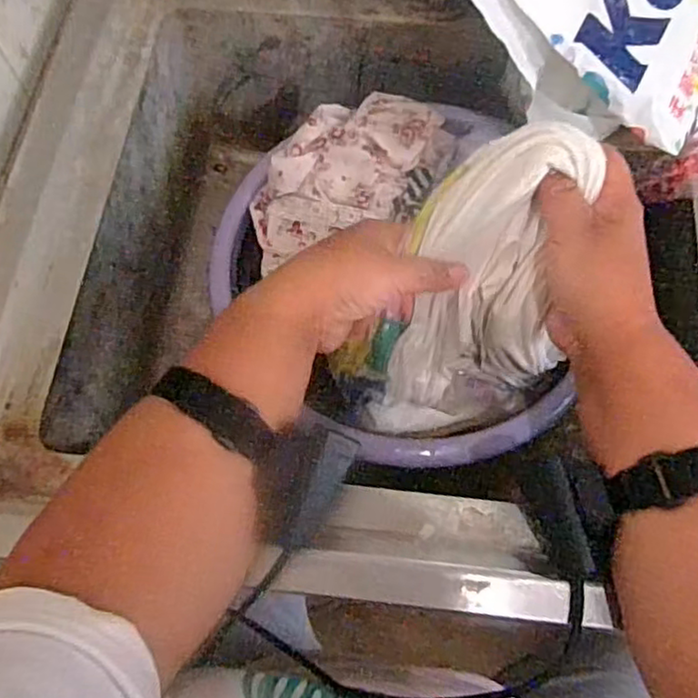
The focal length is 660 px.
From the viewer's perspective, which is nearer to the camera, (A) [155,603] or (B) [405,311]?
(A) [155,603]

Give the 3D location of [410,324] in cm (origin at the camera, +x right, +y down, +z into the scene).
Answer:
(4.2, -1.7, 45.3)

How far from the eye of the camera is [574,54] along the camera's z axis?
0.466m

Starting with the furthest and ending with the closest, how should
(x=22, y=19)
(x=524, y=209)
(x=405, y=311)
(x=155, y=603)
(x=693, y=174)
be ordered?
(x=22, y=19), (x=693, y=174), (x=405, y=311), (x=524, y=209), (x=155, y=603)

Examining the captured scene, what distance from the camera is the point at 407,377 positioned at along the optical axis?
492 mm

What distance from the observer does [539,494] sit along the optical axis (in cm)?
49.1

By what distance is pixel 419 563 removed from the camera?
0.399 meters

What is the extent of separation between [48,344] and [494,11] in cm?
38.5

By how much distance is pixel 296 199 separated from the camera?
570 mm

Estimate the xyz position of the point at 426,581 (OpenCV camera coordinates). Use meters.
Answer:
(0.047, 0.139, 0.396)

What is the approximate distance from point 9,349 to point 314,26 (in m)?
0.375

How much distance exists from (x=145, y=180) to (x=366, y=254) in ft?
0.940

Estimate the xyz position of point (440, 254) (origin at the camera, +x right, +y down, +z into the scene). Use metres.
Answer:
(0.058, -0.060, 0.423)

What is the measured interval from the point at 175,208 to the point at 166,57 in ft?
0.460

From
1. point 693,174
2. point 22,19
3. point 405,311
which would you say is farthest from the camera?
point 22,19

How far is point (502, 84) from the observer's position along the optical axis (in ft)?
1.932

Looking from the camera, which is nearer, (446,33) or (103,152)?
(103,152)

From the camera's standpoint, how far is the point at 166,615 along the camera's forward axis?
14.21 inches

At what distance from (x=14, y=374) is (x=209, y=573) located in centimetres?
19.5

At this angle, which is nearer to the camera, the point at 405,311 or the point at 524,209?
the point at 524,209

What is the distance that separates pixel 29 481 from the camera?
0.423 m

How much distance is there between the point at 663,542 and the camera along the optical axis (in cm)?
34.6

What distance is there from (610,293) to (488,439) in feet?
0.546
